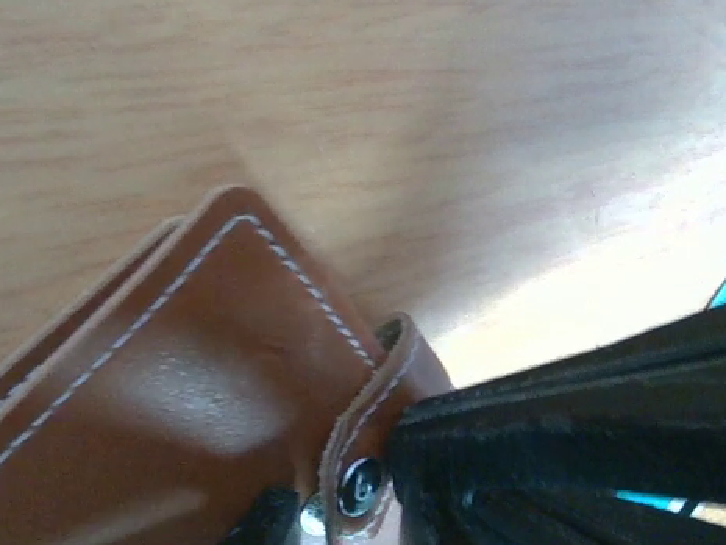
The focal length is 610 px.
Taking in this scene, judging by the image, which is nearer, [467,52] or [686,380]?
[686,380]

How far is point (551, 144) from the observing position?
0.119 meters

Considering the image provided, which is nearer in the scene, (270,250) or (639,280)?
(270,250)

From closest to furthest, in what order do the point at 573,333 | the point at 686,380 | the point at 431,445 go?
the point at 686,380, the point at 431,445, the point at 573,333

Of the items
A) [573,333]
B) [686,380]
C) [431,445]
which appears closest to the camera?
[686,380]

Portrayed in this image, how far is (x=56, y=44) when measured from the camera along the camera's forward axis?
69mm

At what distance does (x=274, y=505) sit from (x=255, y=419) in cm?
1.2

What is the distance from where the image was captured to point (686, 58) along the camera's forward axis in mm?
133

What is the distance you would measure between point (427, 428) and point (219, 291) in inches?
1.45

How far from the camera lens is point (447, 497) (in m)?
0.086

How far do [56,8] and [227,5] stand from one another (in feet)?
0.066

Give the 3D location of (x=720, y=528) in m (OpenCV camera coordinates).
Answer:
(0.056, 0.040, 0.095)

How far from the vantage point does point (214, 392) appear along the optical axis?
8.0 centimetres

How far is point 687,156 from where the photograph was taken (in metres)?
0.146

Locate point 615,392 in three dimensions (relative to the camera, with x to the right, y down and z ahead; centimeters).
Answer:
(3.0, 1.4, 7.2)

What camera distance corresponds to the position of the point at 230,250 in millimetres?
76

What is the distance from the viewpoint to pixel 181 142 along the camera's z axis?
81 mm

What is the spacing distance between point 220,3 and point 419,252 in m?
0.052

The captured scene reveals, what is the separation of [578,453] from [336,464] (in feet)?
0.121

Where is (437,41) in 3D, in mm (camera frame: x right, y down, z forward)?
(12, -36, 97)

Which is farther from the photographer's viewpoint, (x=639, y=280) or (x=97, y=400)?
(x=639, y=280)

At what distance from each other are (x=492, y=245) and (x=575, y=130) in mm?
28

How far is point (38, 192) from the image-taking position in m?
0.073
